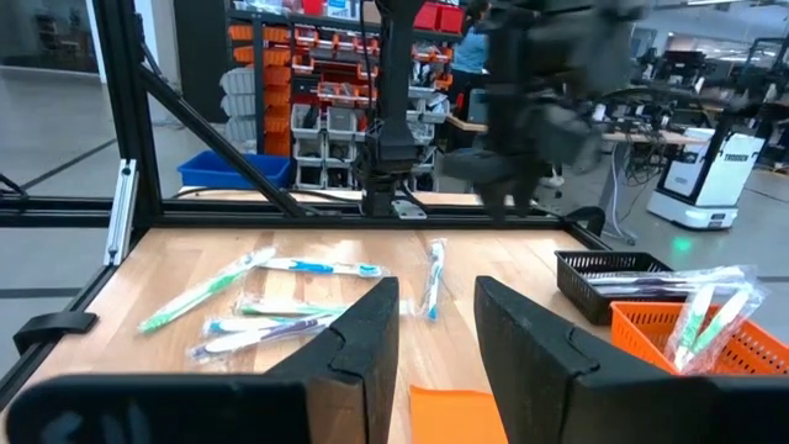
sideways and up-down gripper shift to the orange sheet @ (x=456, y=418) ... Right 4 cm, down 22 cm.
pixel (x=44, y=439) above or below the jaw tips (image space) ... Below.
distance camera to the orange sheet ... 34 cm.
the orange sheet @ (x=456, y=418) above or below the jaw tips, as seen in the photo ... Below.
